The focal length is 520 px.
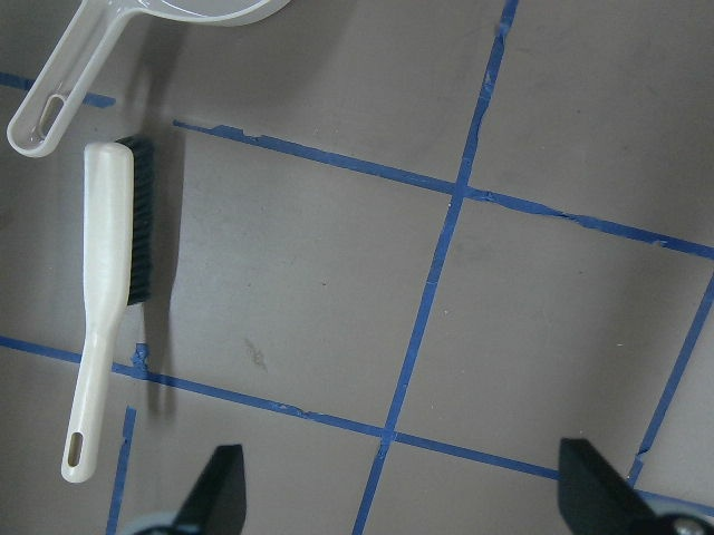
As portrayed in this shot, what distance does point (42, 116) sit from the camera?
381 millimetres

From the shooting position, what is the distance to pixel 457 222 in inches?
17.85

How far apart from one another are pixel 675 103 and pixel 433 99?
0.199 metres

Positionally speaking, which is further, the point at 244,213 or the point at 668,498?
the point at 668,498

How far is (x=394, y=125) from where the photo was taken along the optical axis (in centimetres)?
43.7

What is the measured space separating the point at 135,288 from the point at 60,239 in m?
0.082

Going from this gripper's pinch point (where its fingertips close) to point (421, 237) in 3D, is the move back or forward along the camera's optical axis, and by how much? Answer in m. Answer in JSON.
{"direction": "forward", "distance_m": 0.297}

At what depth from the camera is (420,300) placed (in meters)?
0.471

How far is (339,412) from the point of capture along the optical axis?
499 millimetres

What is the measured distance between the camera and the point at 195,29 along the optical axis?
1.394ft

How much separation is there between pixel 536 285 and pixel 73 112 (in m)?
0.400

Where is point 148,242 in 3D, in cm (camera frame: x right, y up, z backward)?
(-18.8, 2.4, -46.5)

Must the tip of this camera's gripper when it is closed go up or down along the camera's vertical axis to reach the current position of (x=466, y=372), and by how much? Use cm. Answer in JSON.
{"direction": "down", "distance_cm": 3.9}

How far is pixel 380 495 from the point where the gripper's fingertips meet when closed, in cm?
39.4

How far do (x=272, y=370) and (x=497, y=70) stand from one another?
0.331 m

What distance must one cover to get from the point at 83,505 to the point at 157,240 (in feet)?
0.971

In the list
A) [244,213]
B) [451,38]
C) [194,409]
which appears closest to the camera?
[451,38]

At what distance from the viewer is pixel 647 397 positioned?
1.588ft

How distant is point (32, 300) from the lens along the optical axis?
1.582ft

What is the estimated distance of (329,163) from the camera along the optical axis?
44.6cm

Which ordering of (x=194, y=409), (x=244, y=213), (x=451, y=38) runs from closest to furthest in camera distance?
(x=451, y=38) < (x=244, y=213) < (x=194, y=409)

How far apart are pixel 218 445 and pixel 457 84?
403 mm

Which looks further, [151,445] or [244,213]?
[151,445]

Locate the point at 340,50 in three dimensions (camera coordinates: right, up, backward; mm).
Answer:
(-14, 179, -425)

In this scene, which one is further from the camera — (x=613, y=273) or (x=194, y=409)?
(x=194, y=409)

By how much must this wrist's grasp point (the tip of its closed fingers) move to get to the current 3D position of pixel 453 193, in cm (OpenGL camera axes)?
(7.0, 12.3, -28.8)

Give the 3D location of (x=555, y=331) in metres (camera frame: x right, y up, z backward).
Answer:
(0.179, -0.057, -0.473)
